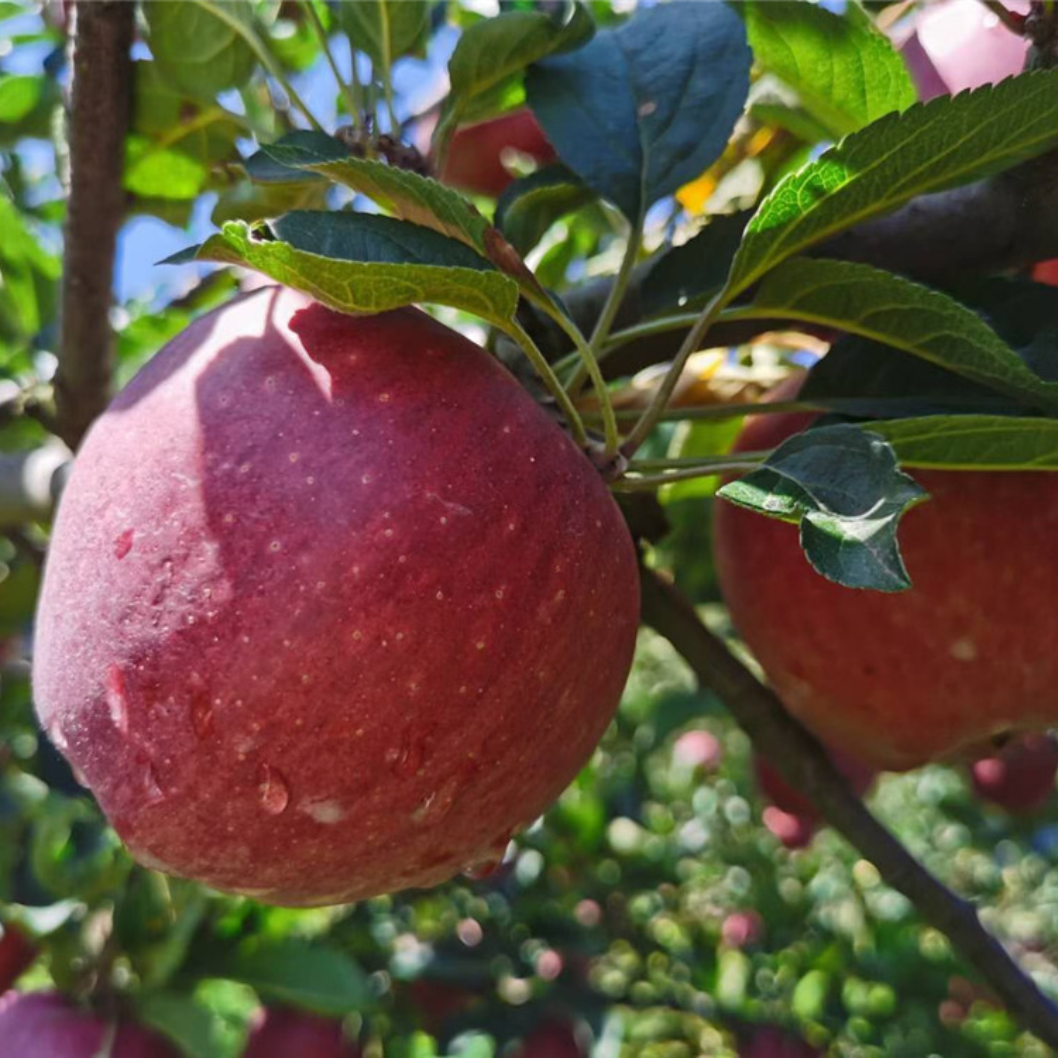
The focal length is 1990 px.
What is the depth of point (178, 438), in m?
0.287
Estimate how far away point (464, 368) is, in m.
0.295
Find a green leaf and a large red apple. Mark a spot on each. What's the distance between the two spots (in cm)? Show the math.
Green leaf: pixel (924, 157), depth ≈ 29.7 cm
Large red apple: pixel (329, 605), depth ≈ 27.2 cm
Gap across the image ≈ 10.8 cm
Depth gap = 29.7 − 27.2 = 2.5 cm
Distance = √(gap across the image² + depth gap²) = √(10.8² + 2.5²) = 11.1 cm
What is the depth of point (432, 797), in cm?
28.3
